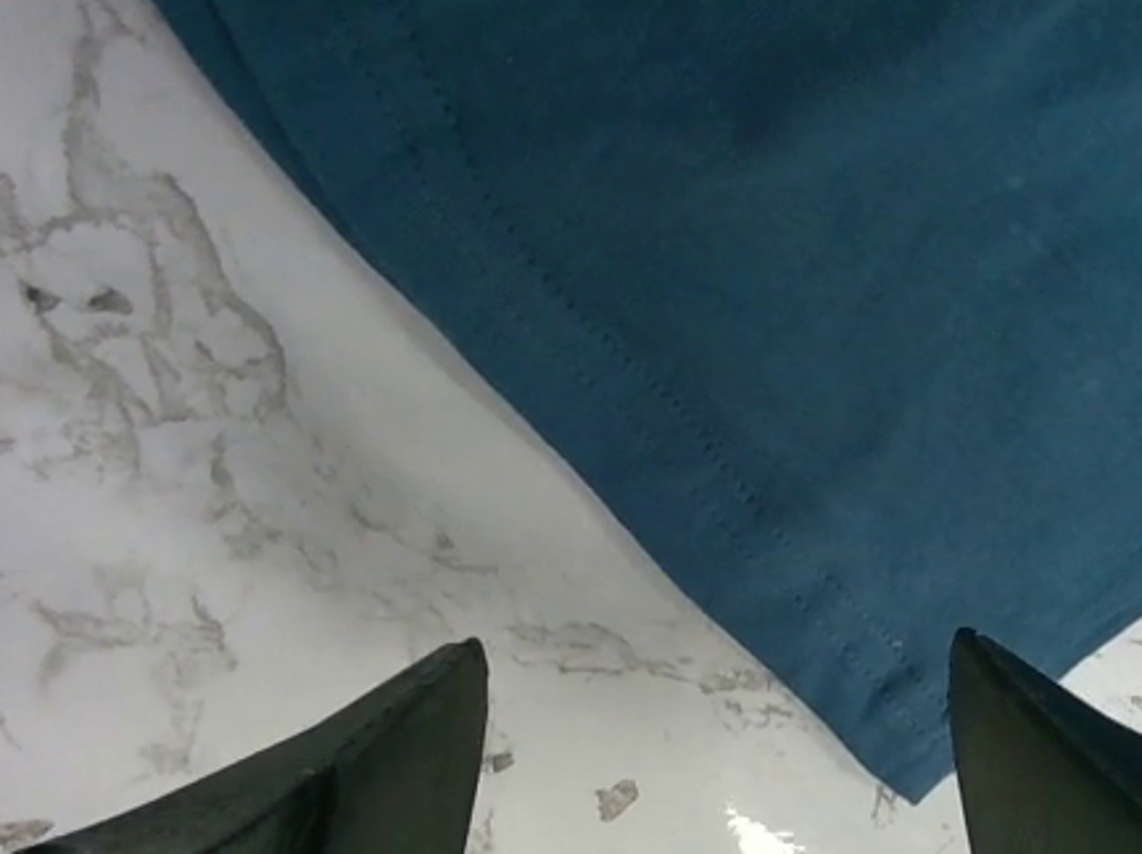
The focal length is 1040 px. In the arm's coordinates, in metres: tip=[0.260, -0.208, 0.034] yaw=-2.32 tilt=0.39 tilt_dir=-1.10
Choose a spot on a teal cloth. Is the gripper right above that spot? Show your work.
Teal cloth: at (953, 259)
Where the gripper would land: (693, 573)
Offset right in the image ≈ 0.038 m
Offset up in the image ≈ 0.050 m
Image right, in the arm's axes = (cos(yaw), sin(yaw)) = (cos(-2.32), sin(-2.32)) = (-0.681, -0.732)
Image up, in the arm's axes = (-sin(yaw), cos(yaw)) = (0.732, -0.681)
Move = offset right · image right + offset up · image up = 0.038 · (-0.681, -0.732) + 0.050 · (0.732, -0.681) = (0.011, -0.062) m
Goal = tip + move = (0.260, -0.208) + (0.011, -0.062) = (0.271, -0.270) m
Length of the move = √(0.011² + (-0.062)²) = 0.063 m
Lined up (within 0.02 m)? 0.063 ≥ 0.02, so no
